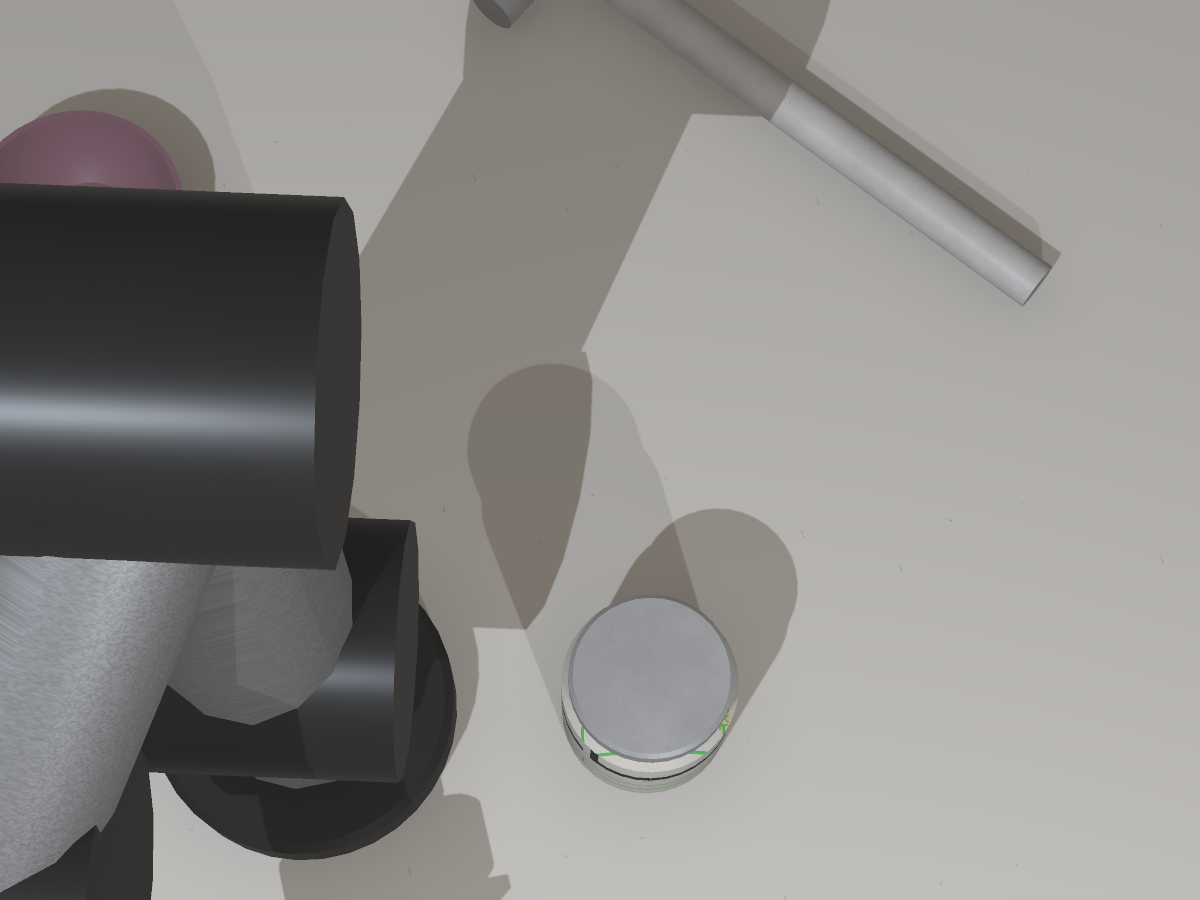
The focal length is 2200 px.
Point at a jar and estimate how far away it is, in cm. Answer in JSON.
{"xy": [648, 693], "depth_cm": 97.2}
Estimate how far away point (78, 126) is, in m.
1.12
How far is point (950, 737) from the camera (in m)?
1.06
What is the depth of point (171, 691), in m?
0.86
